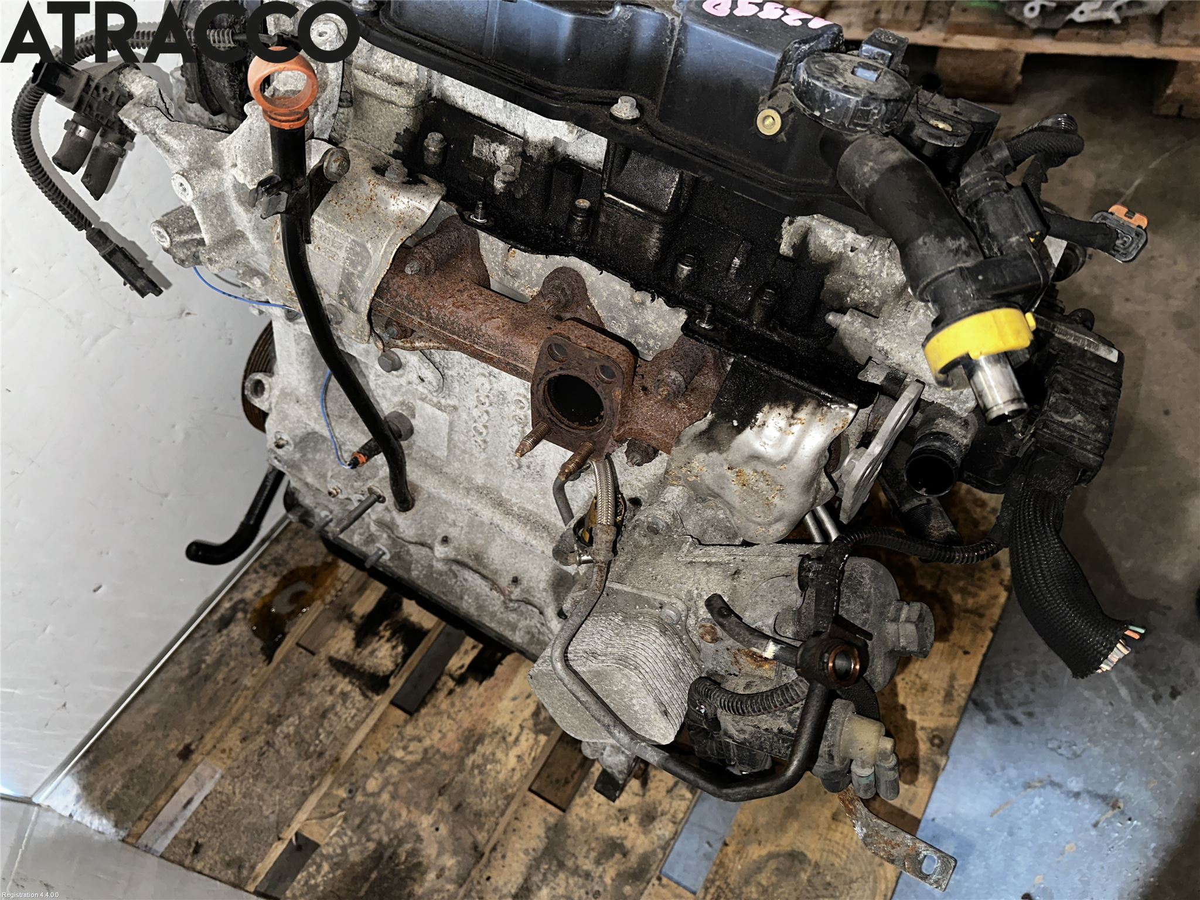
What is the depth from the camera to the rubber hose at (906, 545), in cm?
63.2
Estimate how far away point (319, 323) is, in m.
0.59
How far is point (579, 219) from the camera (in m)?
0.64
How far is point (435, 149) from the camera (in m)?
0.67
